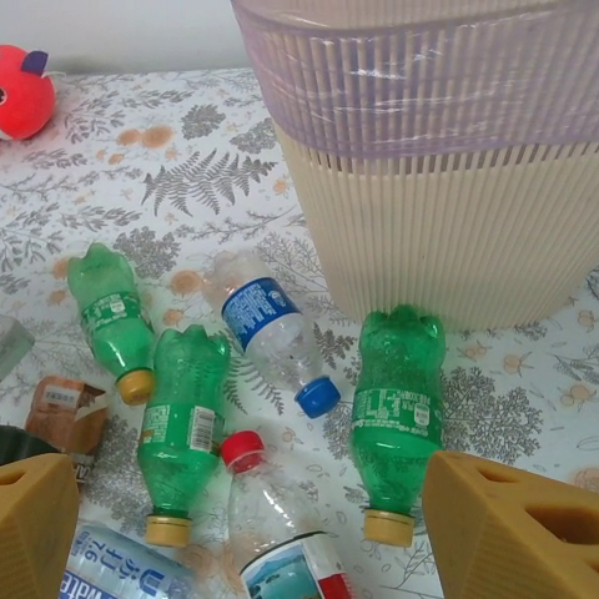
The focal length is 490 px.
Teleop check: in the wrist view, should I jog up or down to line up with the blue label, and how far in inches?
down: 8.7 inches

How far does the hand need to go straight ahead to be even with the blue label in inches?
5.3 inches

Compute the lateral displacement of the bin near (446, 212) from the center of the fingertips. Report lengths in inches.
right: 4.2 inches

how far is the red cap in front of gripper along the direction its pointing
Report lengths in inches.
7.8 inches

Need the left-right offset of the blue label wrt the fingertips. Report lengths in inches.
left: 3.4 inches

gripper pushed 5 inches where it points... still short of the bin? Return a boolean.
true

